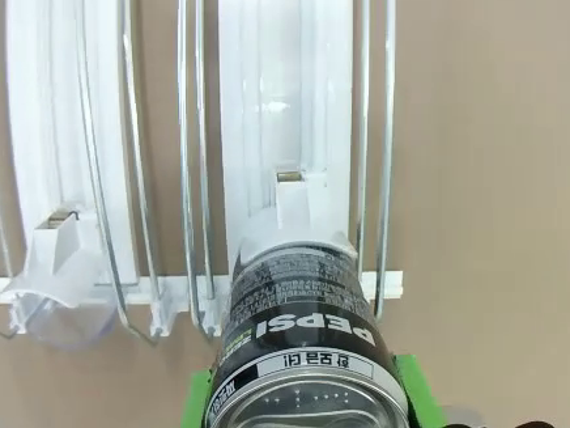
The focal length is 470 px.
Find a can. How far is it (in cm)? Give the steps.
Position in the image: (306, 424)
Edges: (214, 385), (396, 375)
Apparent size = sqrt((396 - 214)^2 + (385 - 375)^2) = 182 px
Physical size: about 4.7 cm
Depth = focal length * physical size / apparent size = 470 * 4.7 / 182 = 12.1 cm
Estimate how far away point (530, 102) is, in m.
0.237
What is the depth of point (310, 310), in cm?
13.3
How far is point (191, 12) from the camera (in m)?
0.209
